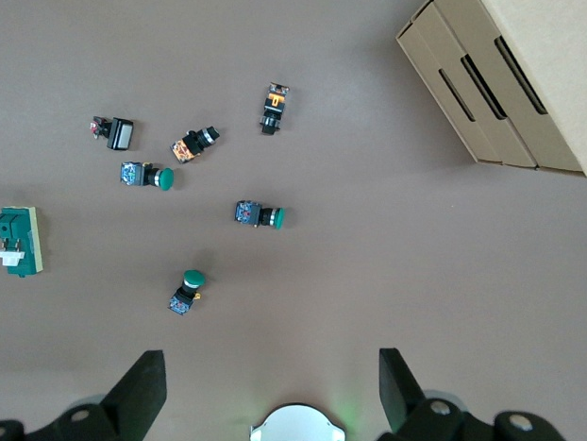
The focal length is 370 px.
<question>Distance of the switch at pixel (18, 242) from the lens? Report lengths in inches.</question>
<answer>It's roughly 24.7 in from the lens.</answer>
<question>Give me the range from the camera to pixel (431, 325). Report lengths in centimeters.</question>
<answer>That's 66.9 cm.</answer>
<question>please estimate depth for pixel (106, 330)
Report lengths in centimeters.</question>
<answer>It's about 69.8 cm away.</answer>
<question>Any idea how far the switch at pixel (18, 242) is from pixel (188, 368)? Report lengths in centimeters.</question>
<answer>Looks like 37.8 cm.</answer>
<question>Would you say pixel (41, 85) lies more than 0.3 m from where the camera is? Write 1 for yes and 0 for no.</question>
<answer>1</answer>
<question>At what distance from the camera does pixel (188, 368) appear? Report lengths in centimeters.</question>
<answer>About 71.0 cm.</answer>
